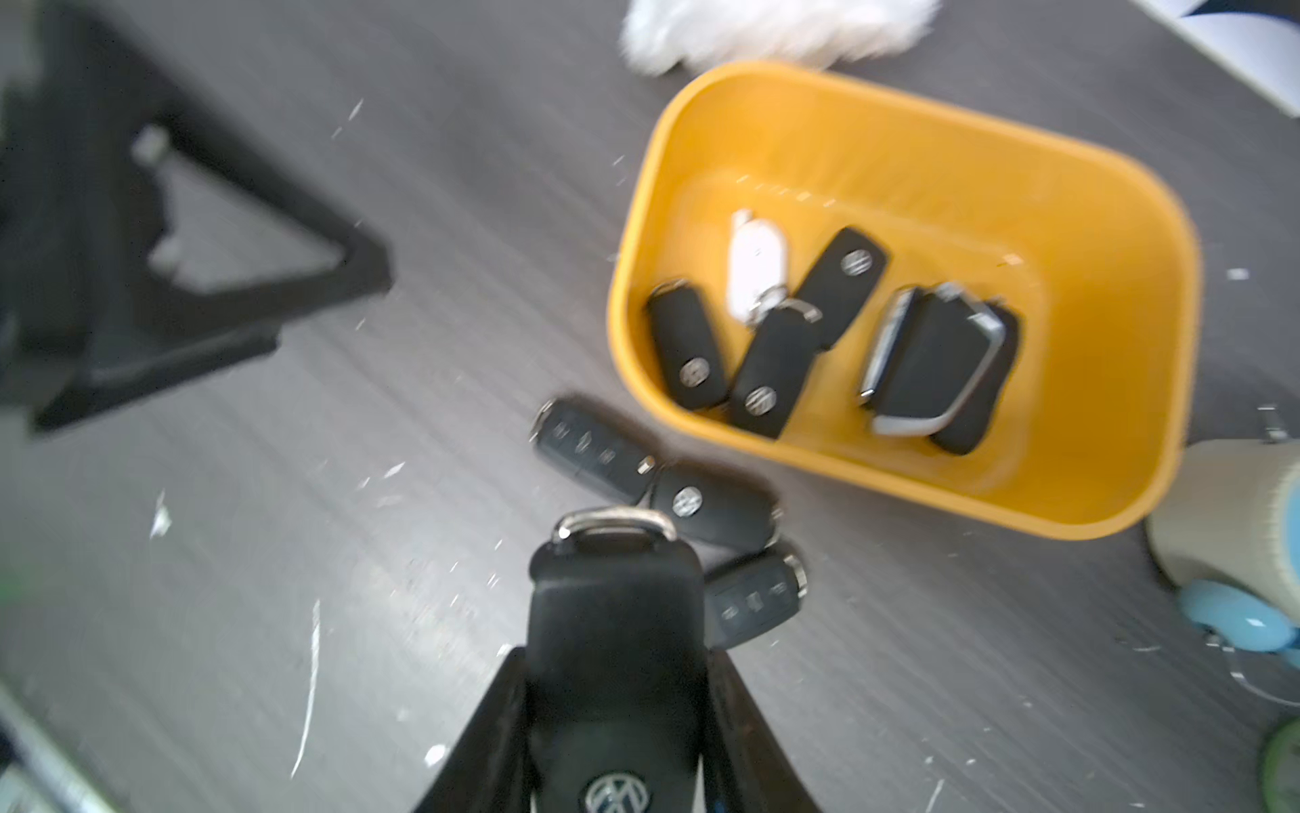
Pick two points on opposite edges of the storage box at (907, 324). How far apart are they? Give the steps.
Real size: about 16.4 cm
Opposite edges: (863, 485), (967, 111)
Size in the image = sqrt((967 - 863)^2 + (485 - 111)^2) = 388 px
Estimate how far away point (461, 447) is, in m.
0.255
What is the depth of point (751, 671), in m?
0.236
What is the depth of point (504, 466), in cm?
25.3
